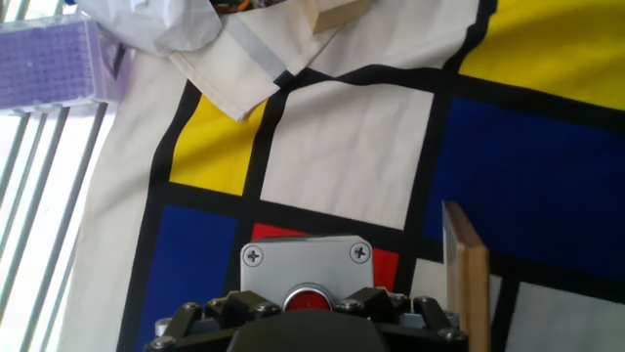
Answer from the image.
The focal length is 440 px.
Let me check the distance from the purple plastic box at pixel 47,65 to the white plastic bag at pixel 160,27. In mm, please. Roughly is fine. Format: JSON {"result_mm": 117}
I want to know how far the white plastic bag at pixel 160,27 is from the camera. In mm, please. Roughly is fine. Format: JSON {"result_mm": 448}
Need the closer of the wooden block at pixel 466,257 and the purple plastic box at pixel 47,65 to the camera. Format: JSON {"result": "wooden block"}
